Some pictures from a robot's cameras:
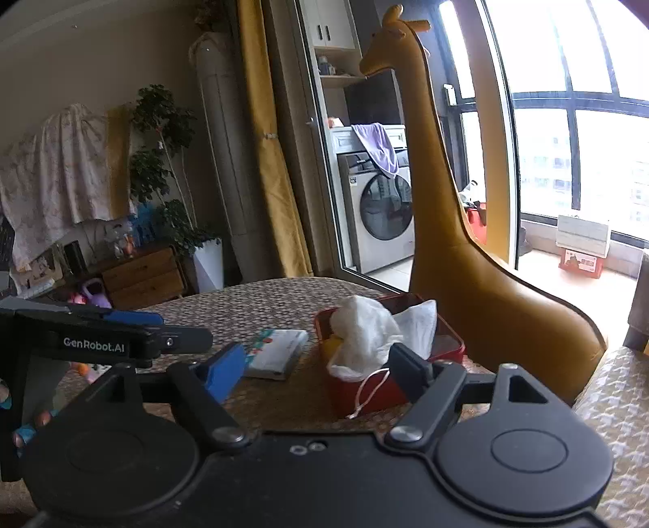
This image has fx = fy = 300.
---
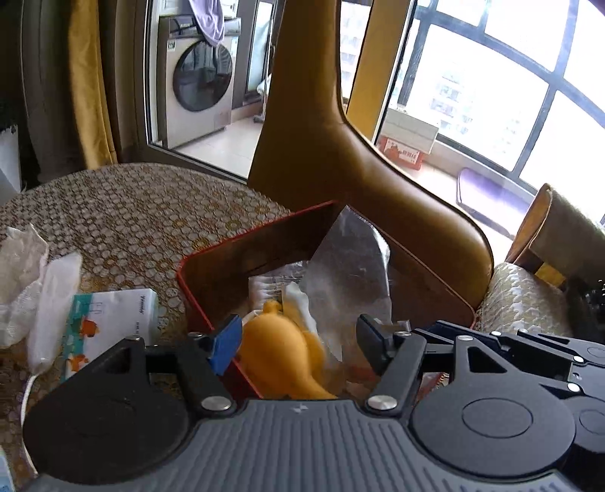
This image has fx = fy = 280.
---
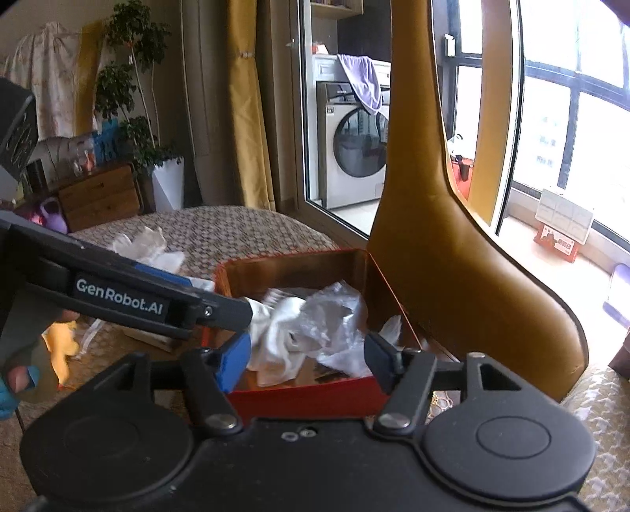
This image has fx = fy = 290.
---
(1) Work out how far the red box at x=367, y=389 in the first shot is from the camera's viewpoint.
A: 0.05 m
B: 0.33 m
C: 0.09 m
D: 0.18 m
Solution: B
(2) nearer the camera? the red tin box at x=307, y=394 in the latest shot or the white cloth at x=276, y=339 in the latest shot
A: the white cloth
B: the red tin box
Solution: B
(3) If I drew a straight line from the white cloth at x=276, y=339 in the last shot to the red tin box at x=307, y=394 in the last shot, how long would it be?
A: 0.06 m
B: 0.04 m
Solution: A
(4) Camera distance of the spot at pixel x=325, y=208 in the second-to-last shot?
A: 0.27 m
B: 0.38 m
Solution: A
